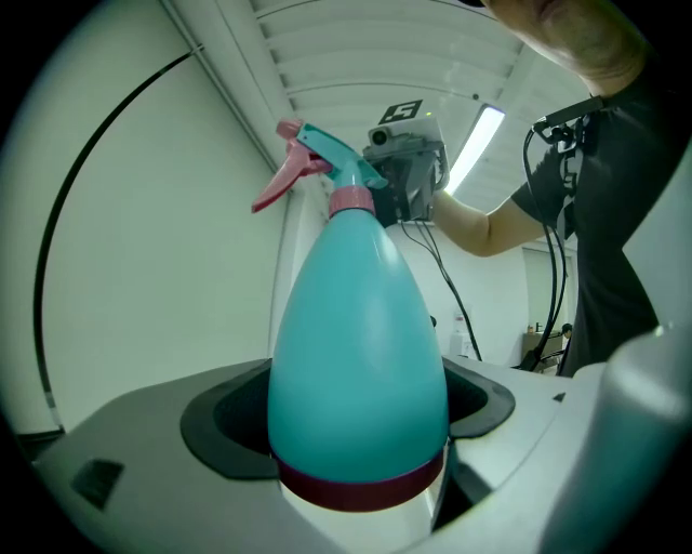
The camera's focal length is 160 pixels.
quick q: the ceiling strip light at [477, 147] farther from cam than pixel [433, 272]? nope
